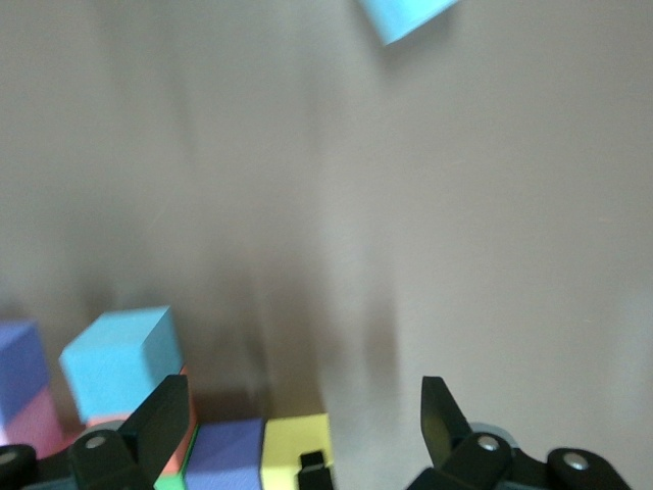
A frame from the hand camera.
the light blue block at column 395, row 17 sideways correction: right: 55 mm
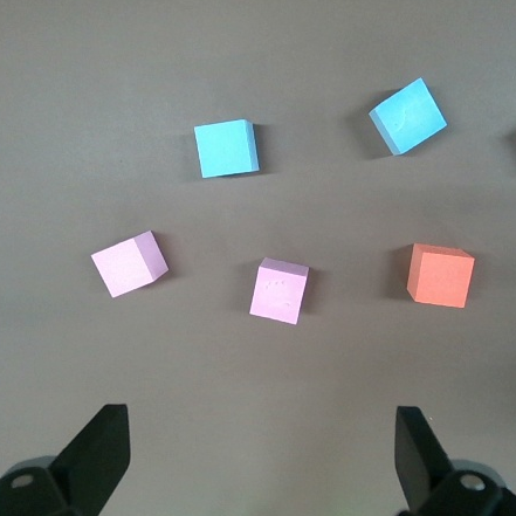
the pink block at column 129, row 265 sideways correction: left: 190 mm
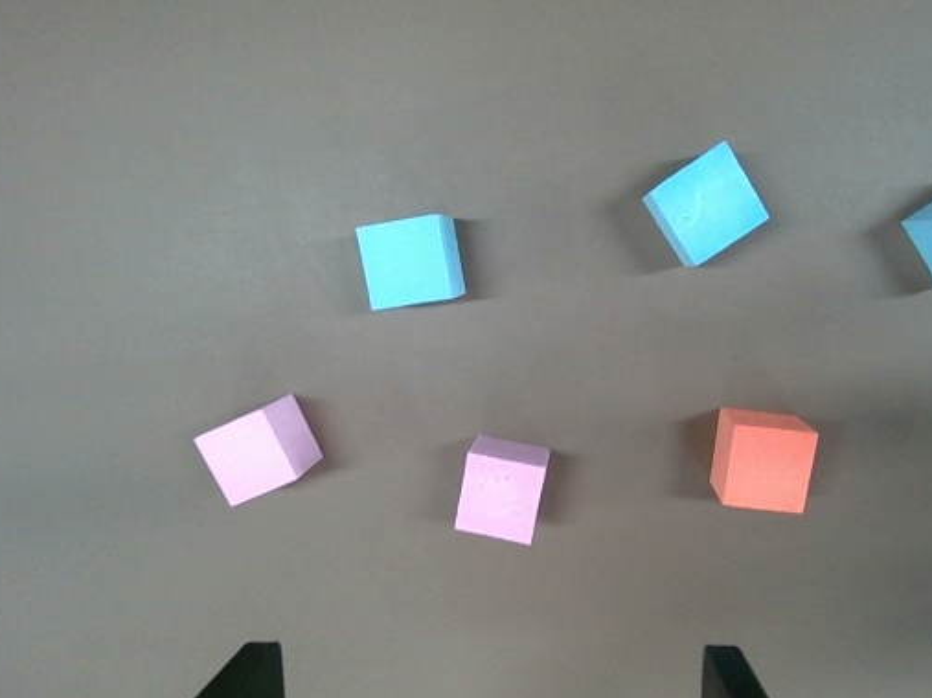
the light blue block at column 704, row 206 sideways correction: right: 123 mm
